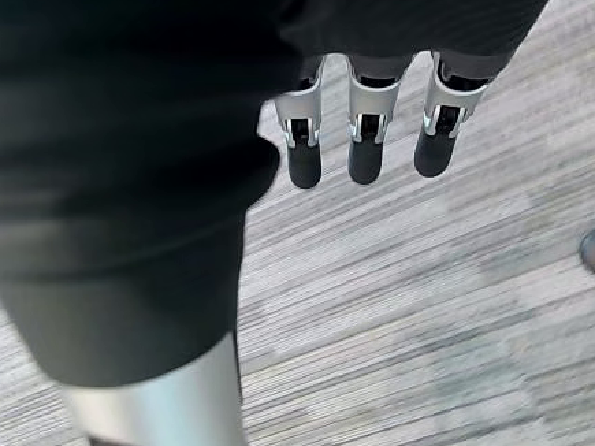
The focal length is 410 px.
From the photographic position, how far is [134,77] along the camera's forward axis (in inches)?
1.81

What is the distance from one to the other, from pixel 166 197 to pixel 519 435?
0.602 metres

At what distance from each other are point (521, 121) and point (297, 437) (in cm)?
55.4

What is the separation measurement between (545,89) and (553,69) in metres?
0.031

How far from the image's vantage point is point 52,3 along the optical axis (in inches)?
1.62

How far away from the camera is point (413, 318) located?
573 mm

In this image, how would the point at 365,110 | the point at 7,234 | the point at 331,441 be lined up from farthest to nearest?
the point at 331,441, the point at 365,110, the point at 7,234

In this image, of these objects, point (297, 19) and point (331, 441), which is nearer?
point (297, 19)

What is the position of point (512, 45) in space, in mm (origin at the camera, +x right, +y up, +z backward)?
(50, 41, -92)

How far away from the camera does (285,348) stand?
643mm

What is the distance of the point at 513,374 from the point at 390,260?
215mm

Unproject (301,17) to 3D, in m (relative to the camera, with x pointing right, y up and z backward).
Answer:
(0.001, 0.031, -0.063)

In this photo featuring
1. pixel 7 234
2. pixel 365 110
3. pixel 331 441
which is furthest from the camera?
pixel 331 441

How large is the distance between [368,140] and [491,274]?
0.450 m

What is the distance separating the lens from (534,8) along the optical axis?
0.078 metres

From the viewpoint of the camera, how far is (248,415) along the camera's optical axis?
0.651 meters

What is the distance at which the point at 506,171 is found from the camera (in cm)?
54.8

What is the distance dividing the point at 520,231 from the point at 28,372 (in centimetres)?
90.9

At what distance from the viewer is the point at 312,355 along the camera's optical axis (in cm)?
62.4

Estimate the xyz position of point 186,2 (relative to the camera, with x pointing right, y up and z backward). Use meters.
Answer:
(-0.012, 0.024, -0.047)

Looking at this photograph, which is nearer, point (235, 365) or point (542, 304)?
point (235, 365)

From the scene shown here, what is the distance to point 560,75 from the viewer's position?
21.11 inches

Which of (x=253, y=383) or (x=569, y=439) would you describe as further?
(x=253, y=383)
